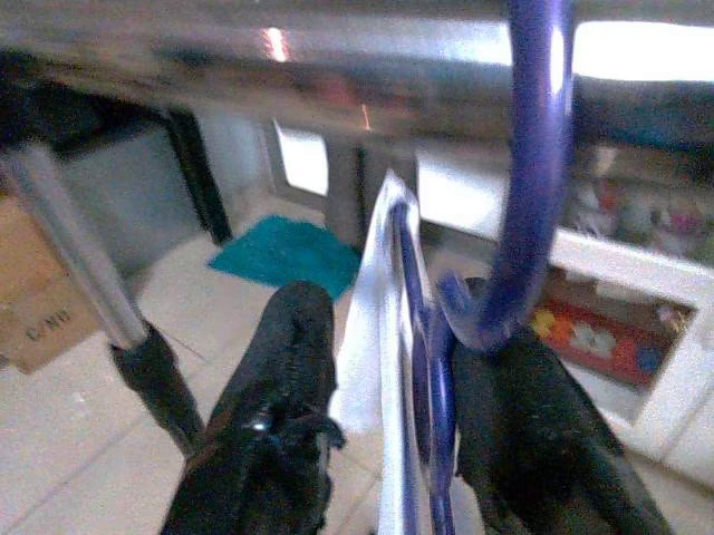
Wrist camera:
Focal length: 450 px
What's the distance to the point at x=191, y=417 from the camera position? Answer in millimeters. About 315 millimeters.
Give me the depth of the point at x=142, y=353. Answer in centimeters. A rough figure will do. About 27 centimeters.
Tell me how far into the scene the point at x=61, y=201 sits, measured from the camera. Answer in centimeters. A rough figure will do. About 22 centimeters.
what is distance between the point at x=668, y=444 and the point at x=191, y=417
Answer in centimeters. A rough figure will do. About 84 centimeters.
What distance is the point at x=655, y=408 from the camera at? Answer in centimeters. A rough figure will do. About 77 centimeters.
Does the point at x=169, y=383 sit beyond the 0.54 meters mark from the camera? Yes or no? No.
